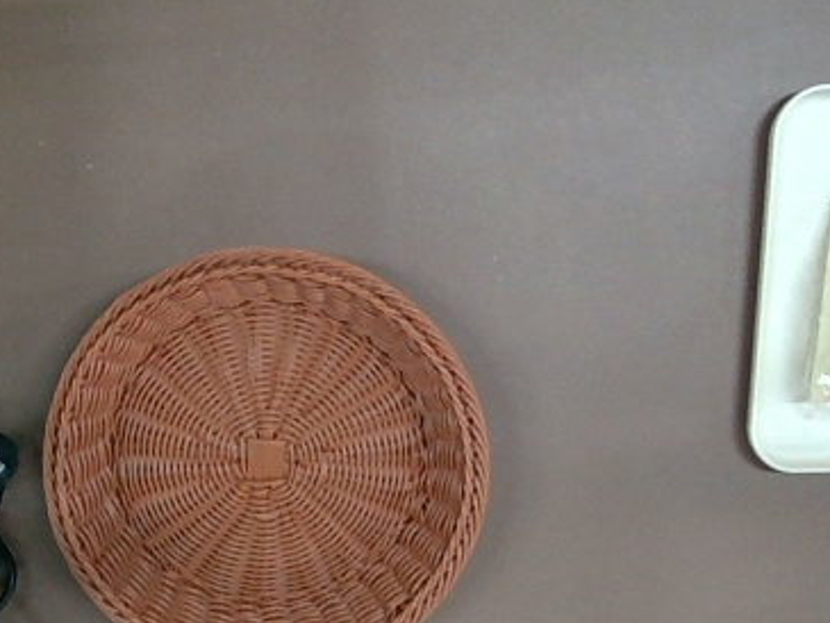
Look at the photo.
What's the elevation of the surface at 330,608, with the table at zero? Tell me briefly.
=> Its height is 2.8 centimeters.
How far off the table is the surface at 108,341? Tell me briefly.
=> It's 5.0 centimeters up.
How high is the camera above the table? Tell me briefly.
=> The camera is at 61.8 centimeters.
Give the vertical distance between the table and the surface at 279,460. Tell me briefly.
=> It's 1.5 centimeters up.
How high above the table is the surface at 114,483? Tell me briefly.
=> It's 1.6 centimeters up.
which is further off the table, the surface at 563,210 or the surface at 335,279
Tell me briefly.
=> The surface at 335,279 is higher.
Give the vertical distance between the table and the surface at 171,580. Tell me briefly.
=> It's 1.9 centimeters up.
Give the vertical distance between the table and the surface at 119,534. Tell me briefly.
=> Its height is 2.2 centimeters.
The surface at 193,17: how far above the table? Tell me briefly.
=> Its height is 0.0 centimeters.
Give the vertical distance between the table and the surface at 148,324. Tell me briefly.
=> It's 3.6 centimeters up.
